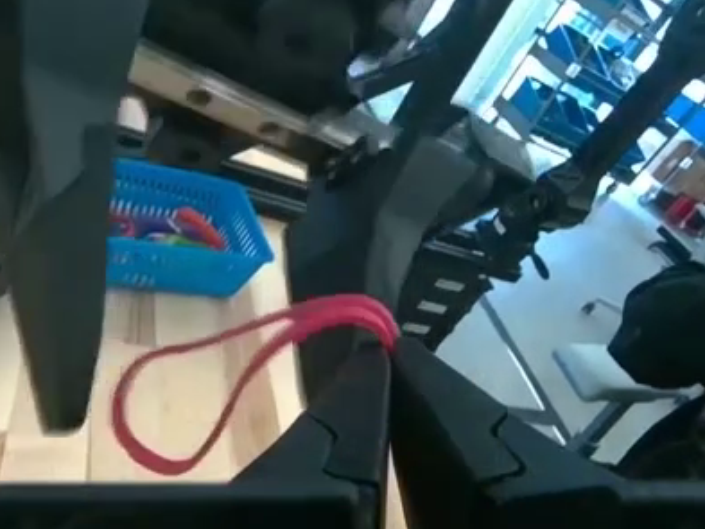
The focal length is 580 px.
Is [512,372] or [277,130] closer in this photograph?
[277,130]

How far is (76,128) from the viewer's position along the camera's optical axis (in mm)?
101

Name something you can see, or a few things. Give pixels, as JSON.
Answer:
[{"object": "red rubber band", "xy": [232, 372]}]

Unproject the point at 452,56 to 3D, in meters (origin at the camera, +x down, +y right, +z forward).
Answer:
(-0.205, 0.099, 0.574)

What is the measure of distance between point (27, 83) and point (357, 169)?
0.282 feet

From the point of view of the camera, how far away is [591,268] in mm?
3770

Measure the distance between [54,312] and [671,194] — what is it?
5503 millimetres

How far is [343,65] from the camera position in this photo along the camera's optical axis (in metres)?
0.147

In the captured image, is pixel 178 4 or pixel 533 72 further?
pixel 533 72

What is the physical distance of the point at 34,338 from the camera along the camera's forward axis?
0.098 meters

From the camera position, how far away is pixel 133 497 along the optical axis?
1.35 inches

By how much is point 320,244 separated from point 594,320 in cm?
324.9

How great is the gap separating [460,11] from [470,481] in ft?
1.853

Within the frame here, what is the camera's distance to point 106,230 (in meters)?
0.103

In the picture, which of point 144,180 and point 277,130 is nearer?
point 277,130

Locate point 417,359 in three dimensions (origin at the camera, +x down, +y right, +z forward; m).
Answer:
(0.016, 0.010, 0.095)

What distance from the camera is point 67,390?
0.314 feet

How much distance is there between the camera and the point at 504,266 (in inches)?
32.07
